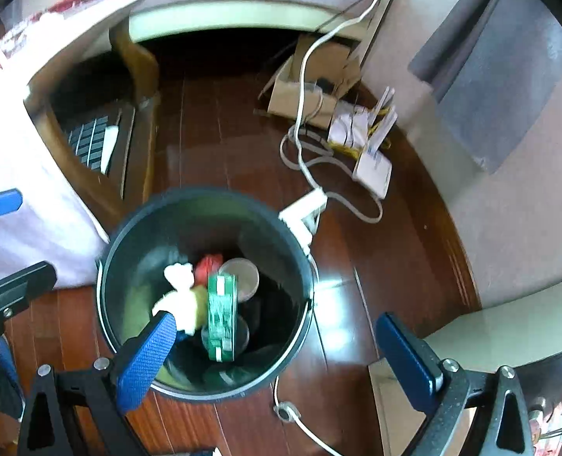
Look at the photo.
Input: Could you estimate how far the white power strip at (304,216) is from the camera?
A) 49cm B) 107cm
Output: A
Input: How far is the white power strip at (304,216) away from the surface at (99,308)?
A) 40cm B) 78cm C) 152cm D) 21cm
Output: A
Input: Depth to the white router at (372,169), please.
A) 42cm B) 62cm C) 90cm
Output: B
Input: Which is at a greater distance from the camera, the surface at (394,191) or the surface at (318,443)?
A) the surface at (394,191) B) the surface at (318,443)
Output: A
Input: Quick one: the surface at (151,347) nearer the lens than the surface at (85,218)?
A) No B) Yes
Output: B
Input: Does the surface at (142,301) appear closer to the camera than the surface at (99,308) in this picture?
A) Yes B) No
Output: B
